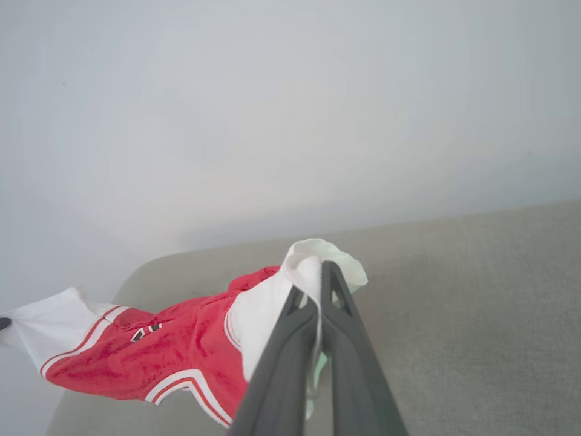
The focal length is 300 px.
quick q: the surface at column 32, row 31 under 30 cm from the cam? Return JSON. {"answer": false}
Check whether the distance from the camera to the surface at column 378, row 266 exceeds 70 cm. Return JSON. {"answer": false}
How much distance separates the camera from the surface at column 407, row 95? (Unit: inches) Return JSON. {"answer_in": 16.0}
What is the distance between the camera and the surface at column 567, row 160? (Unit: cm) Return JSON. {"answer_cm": 41.2}
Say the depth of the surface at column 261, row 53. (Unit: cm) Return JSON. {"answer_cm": 41.1}
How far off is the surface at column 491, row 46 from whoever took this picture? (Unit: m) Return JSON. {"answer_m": 0.333}
